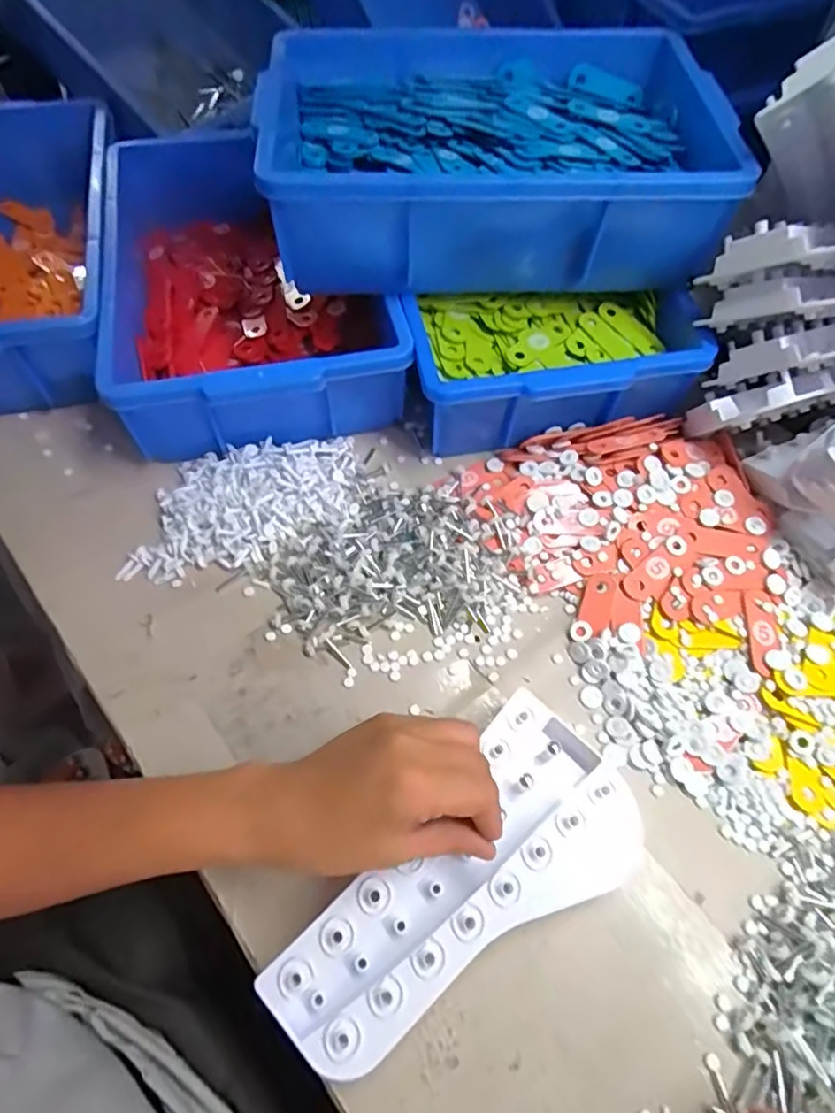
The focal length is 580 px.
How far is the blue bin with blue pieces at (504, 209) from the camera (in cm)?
50.5
